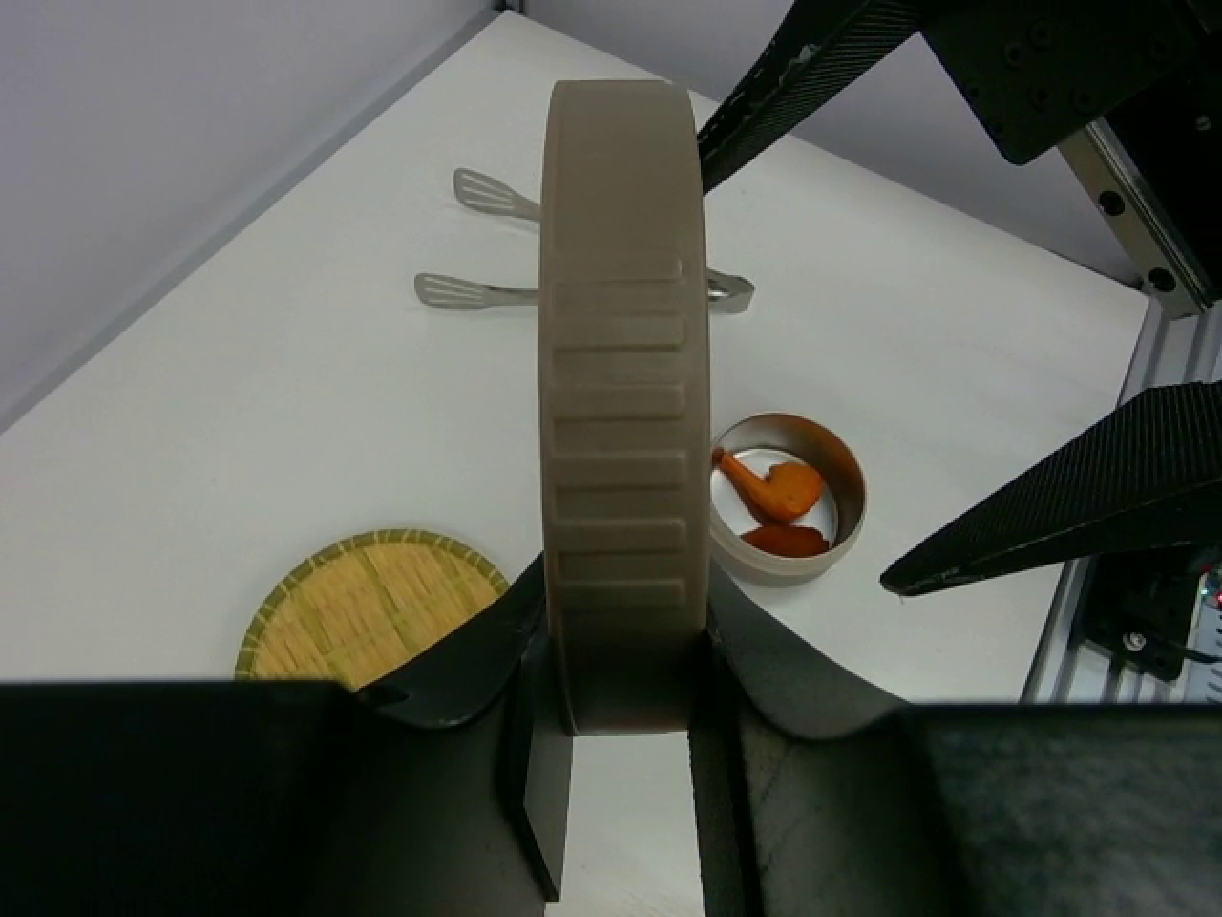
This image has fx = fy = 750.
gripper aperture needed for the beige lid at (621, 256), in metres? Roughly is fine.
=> 0.02
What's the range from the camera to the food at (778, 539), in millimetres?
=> 512
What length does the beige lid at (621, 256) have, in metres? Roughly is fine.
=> 0.09
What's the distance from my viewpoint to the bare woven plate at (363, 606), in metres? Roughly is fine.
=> 0.48
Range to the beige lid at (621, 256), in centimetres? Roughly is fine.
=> 9
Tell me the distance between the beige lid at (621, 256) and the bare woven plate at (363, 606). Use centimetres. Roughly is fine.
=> 44
